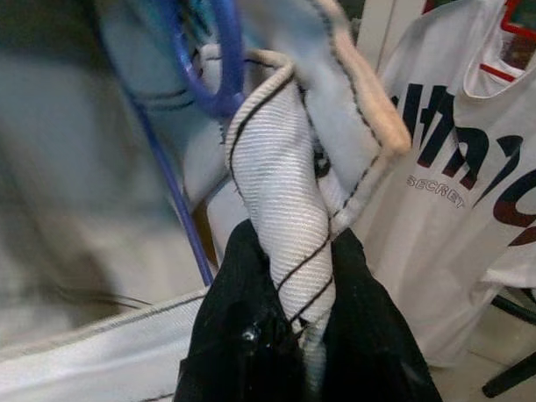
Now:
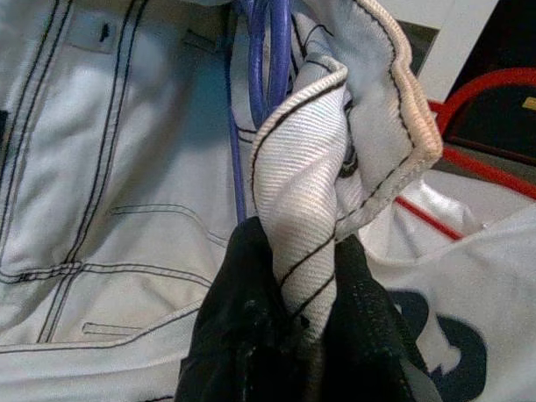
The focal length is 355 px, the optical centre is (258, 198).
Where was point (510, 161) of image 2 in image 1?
out of view
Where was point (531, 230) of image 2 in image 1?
out of view
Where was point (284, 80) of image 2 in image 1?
on the gripper
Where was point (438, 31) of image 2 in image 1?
out of view
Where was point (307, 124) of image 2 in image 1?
moved
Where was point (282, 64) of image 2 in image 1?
moved
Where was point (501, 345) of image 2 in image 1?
out of view
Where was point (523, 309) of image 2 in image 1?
out of view
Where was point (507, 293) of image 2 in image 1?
out of view
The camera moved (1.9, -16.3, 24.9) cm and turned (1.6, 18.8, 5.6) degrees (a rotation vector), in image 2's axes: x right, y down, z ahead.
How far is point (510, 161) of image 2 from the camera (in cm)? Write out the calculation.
Same point in image 1: out of view, so can't triangulate
Depth by eye ≈ 80.1 cm
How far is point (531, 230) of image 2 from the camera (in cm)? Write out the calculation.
Same point in image 1: out of view, so can't triangulate
Depth by eye ≈ 20.0 cm
